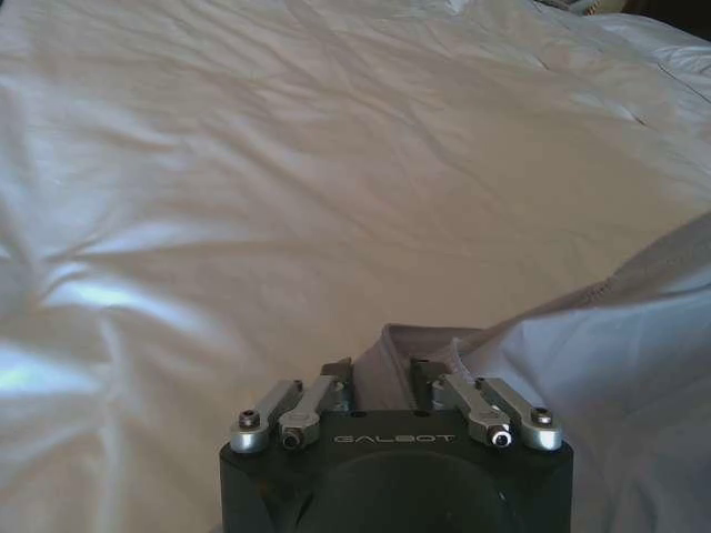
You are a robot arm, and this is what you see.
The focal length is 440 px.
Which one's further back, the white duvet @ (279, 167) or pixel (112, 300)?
white duvet @ (279, 167)
